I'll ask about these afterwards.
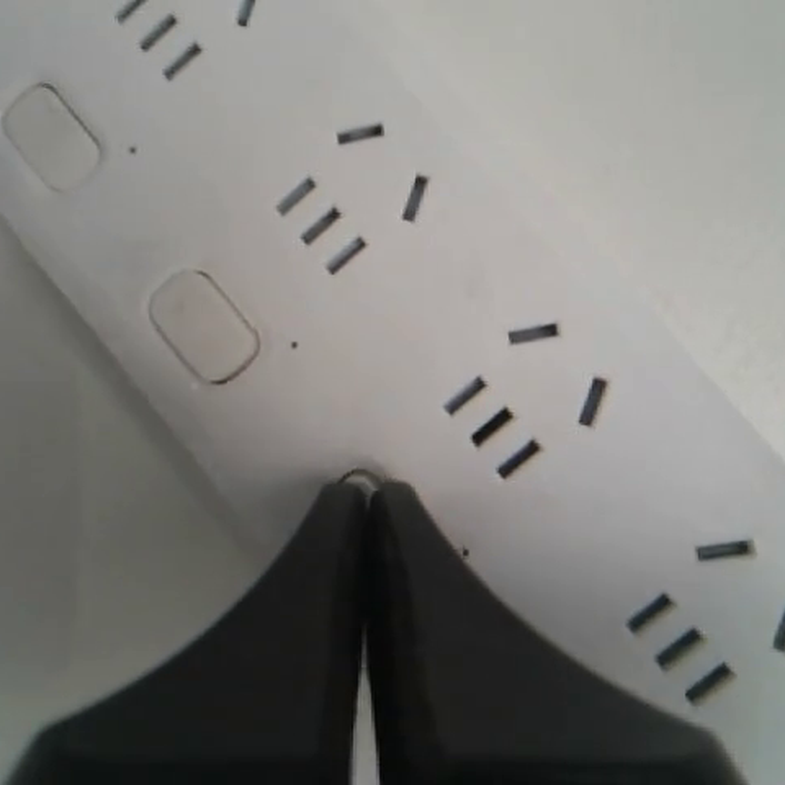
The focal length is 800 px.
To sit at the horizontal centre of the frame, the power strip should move right.
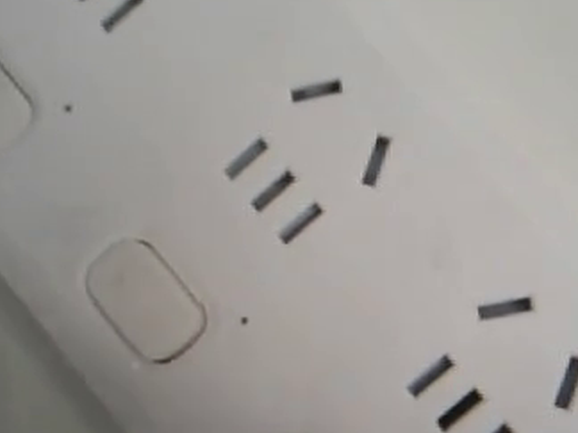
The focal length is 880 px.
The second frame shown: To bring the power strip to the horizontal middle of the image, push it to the right.
